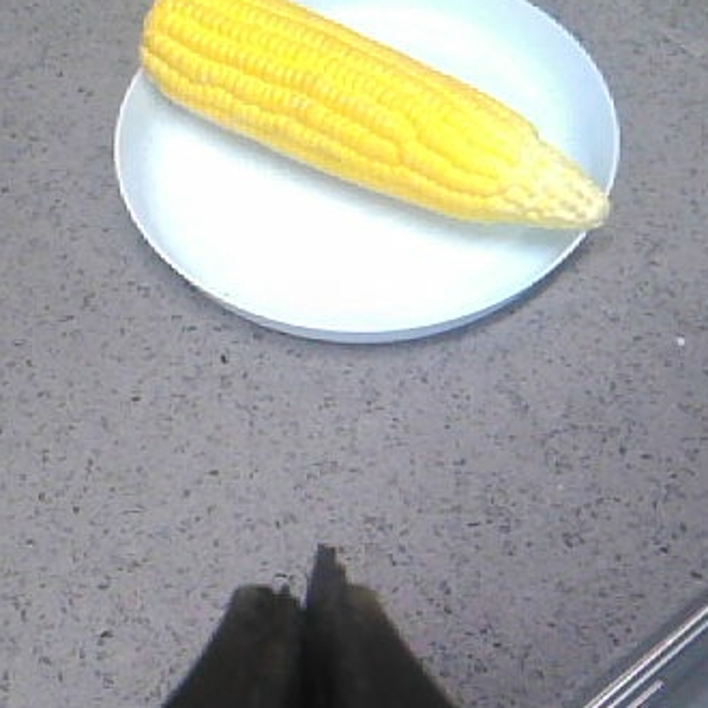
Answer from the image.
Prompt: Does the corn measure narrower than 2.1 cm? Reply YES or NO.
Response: NO.

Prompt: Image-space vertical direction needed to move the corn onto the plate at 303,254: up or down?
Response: Down.

